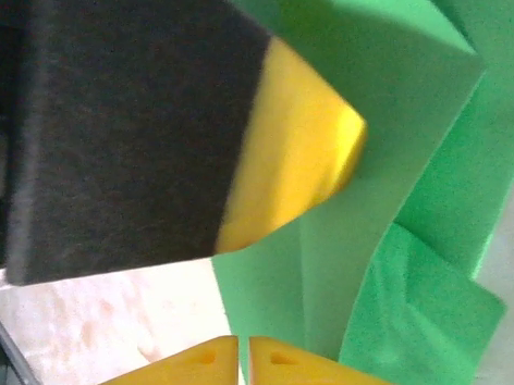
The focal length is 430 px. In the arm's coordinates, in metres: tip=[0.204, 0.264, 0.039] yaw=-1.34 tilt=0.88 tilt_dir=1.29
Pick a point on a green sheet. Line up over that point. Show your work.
Green sheet: at (380, 9)
Where the gripper would land: (318, 326)
Gap right in the picture ≈ 0.017 m
Gap up in the picture ≈ 0.077 m
Picture right, in the arm's axes = (cos(yaw), sin(yaw)) = (cos(-1.34), sin(-1.34)) = (0.229, -0.973)
Picture up, in the arm's axes = (-sin(yaw), cos(yaw)) = (0.973, 0.229)
Move = gap right × picture right + gap up × picture up = 0.017 × (0.229, -0.973) + 0.077 × (0.973, 0.229) = (0.079, 0.001) m
New position = tip + move = (0.204, 0.264) + (0.079, 0.001) = (0.283, 0.265) m
Distance to move = √(0.079² + 0.001²) = 0.079 m
Lined up to begin with (within 0.02 m)? 0.079 ≥ 0.02, so no
